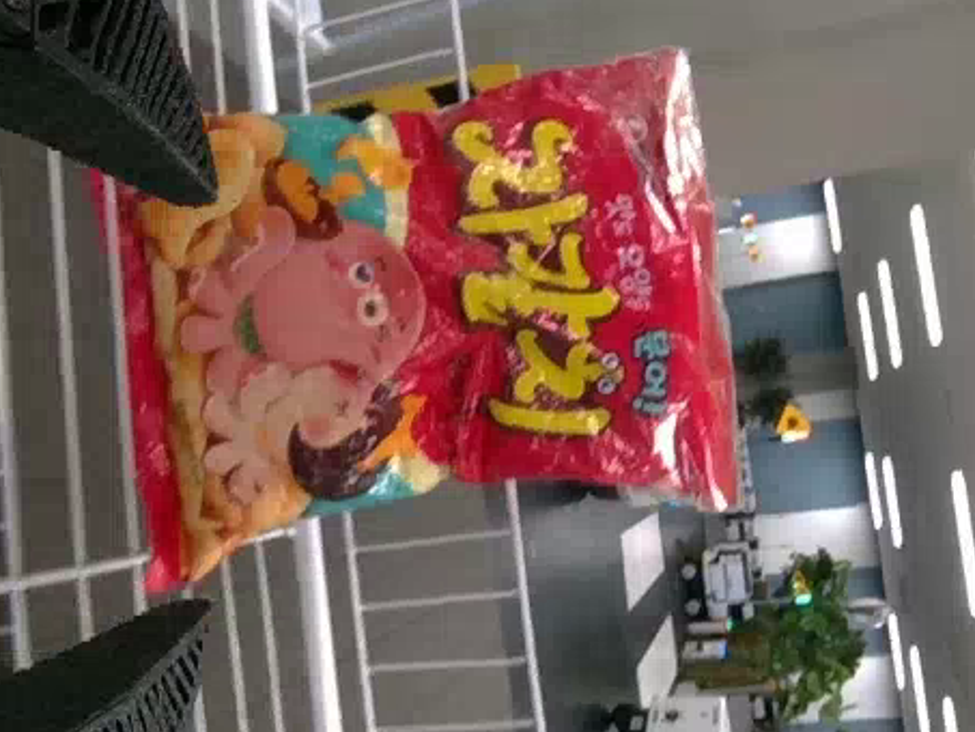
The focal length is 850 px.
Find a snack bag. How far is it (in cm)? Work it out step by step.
Pixel: (410, 300)
Edges: (129, 362), (713, 277)
Span in the image = sqrt((713 - 129)^2 + (362 - 277)^2) = 590 px
Physical span ≈ 20.7 cm
Distance = focal length * physical span / span in the image = 850 * 20.7 / 590 = 29.8 cm
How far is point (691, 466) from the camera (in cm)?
30.9
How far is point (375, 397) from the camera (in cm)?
27.8
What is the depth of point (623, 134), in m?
0.303
